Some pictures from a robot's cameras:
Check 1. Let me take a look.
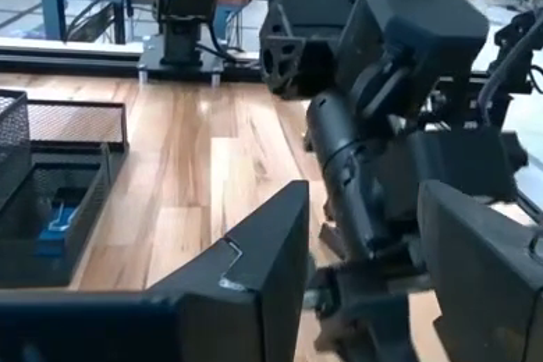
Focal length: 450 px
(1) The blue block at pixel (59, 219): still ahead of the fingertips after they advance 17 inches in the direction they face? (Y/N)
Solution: N
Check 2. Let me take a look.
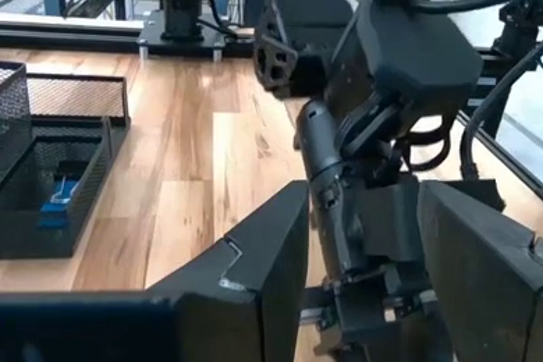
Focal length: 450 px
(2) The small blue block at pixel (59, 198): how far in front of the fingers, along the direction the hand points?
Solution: 8.4 inches
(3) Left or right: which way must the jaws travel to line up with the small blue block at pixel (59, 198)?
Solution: left
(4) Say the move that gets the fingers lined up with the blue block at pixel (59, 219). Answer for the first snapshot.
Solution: 9.1 inches left and 5.5 inches down
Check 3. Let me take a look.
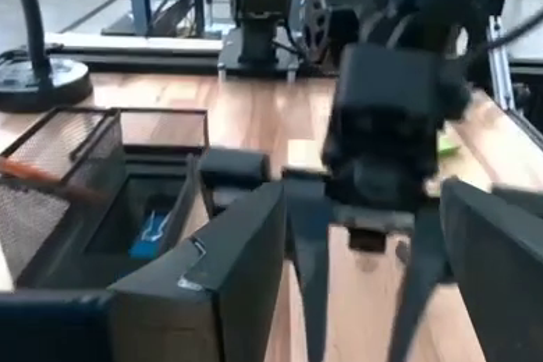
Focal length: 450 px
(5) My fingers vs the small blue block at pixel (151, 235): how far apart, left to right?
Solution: 6.4 inches left
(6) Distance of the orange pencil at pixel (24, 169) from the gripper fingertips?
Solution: 10.2 inches
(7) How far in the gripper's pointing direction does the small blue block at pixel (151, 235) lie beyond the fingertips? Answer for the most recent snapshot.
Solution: 8.9 inches
